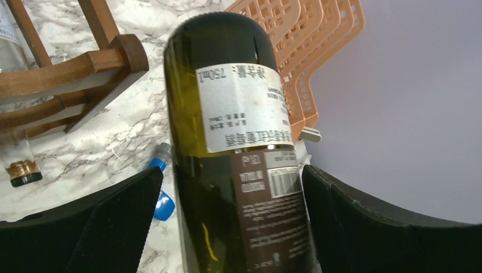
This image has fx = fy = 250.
To bring the tool in line with the blue cap at 165,205, nudge it left.
The left/right gap between the gripper fingers and the wine bottle at 243,222 measures 0.7 cm right.
Ignoring sideways offset, the blue cap at 165,205 is ahead of the fingertips along the approach axis by 11.1 cm.
The wine bottle at 243,222 has a depth from the camera of 10.8 cm.
